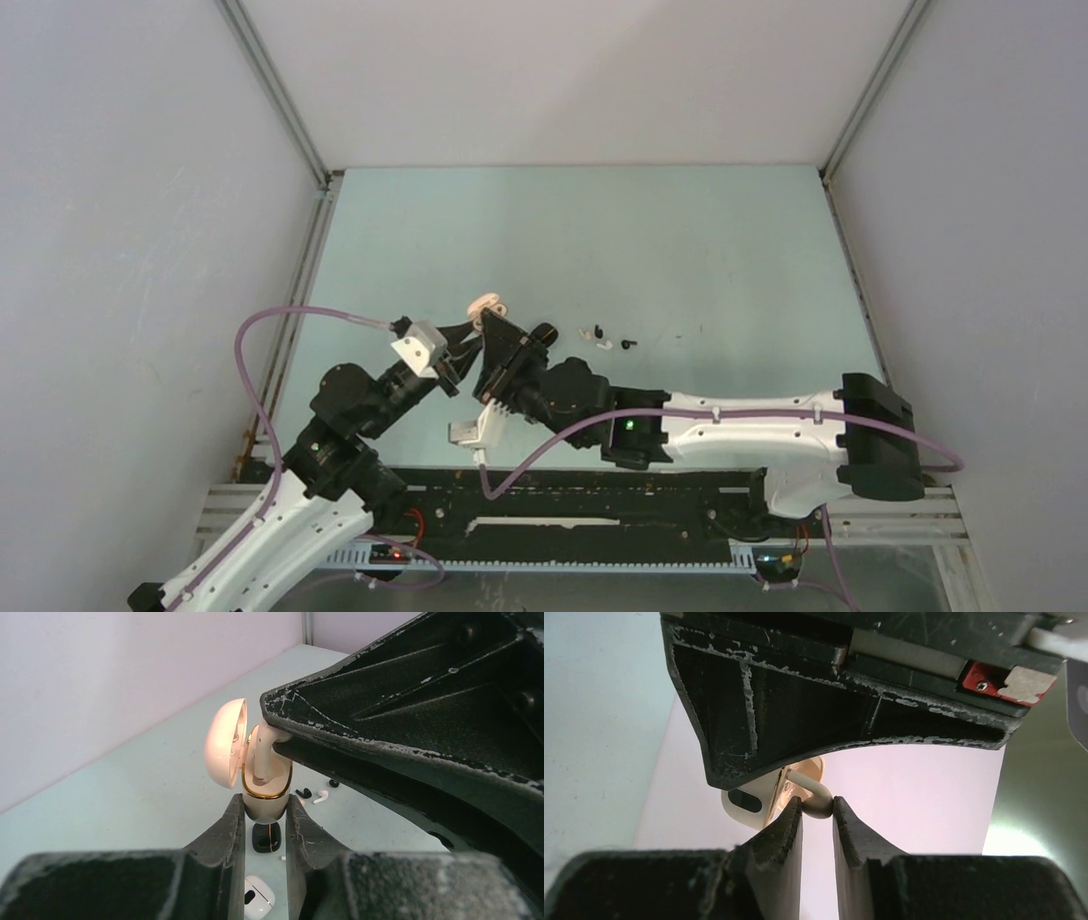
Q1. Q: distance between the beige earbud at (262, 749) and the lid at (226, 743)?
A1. 0.6 inches.

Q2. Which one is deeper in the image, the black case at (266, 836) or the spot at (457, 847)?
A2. The black case at (266, 836).

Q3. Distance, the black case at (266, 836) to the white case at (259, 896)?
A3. 3.4 inches.

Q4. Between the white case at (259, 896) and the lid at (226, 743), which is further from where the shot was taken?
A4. The white case.

